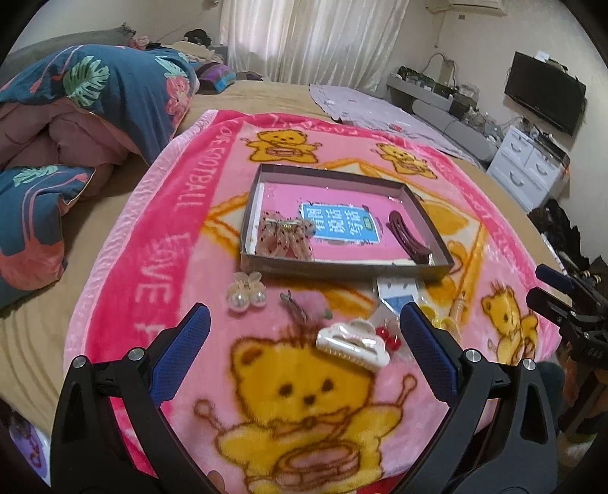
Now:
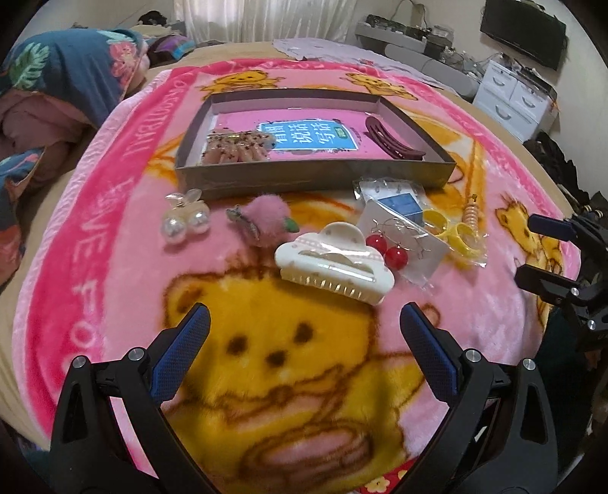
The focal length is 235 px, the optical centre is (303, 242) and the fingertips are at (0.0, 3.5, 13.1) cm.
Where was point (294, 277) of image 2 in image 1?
[326, 349]
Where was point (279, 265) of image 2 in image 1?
[319, 342]
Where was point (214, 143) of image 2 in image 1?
[270, 229]
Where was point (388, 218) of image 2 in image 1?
[392, 318]
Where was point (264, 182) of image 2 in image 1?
[307, 271]
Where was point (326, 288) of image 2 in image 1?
[346, 359]
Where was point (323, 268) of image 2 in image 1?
[347, 348]
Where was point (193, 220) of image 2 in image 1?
[254, 297]
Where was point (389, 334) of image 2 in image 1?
[381, 391]
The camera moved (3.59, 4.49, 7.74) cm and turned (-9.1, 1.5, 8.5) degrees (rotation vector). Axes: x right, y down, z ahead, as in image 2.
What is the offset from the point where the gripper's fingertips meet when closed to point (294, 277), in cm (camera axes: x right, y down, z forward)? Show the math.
Same point in image 1: (326, 349)
Lens distortion: too large to triangulate
Depth by eye ≈ 14.9 cm
Right of the camera = (x - centre x) · depth / focal length = (294 - 303) · 14.9 / 235 = -0.6 cm
Down from the camera = (y - centre y) · depth / focal length = (277 - 242) · 14.9 / 235 = 2.2 cm
Offset = (right, down, depth) - fingertips = (-0.6, 2.2, 14.9) - (0.0, 3.5, 13.1) = (-0.6, -1.3, 1.8) cm
Between the fingers? no
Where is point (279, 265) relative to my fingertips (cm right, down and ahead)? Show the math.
Same point in image 1: (319, 342)
Lens distortion: too large to triangulate
Depth by eye ≈ 14.5 cm
Right of the camera = (x - centre x) · depth / focal length = (279 - 303) · 14.5 / 235 = -1.5 cm
Down from the camera = (y - centre y) · depth / focal length = (265 - 242) · 14.5 / 235 = 1.4 cm
Offset = (right, down, depth) - fingertips = (-1.5, 1.4, 14.5) - (0.0, 3.5, 13.1) = (-1.5, -2.1, 1.4) cm
Between the fingers? no
